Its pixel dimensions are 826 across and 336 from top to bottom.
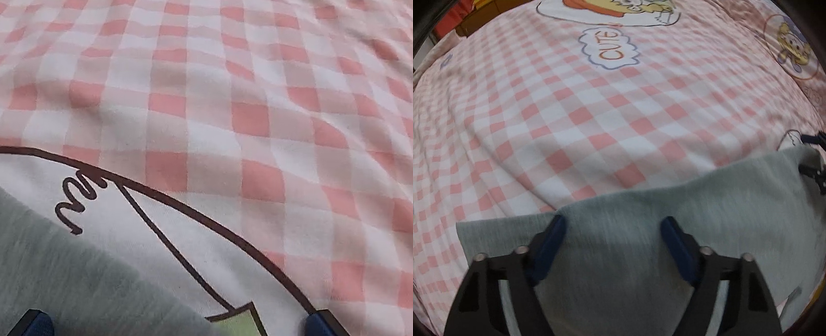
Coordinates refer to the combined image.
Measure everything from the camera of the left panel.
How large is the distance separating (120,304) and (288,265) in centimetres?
6.3

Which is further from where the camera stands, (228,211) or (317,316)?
(228,211)

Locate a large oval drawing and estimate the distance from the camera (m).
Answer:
[170,238], 0.110 m

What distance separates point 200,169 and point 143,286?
0.051m

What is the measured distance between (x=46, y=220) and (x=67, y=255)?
0.056 feet

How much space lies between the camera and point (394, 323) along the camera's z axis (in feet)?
0.323

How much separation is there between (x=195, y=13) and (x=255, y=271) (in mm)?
163

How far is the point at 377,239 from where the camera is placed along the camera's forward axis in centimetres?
11.6

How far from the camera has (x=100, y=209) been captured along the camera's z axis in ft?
0.367

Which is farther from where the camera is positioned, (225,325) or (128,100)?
(128,100)

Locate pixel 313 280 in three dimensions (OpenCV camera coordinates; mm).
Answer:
(42, 41, 107)

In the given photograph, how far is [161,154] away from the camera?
0.124m

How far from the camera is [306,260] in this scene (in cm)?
11.0

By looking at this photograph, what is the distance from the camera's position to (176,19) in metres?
0.180

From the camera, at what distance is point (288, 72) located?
6.37 inches

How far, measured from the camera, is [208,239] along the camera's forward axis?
0.364ft

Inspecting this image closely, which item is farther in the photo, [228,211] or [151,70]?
[151,70]

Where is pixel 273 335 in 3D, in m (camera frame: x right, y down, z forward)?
(0.025, 0.058, 0.096)

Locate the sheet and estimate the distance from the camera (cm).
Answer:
[279, 114], 14.2 cm
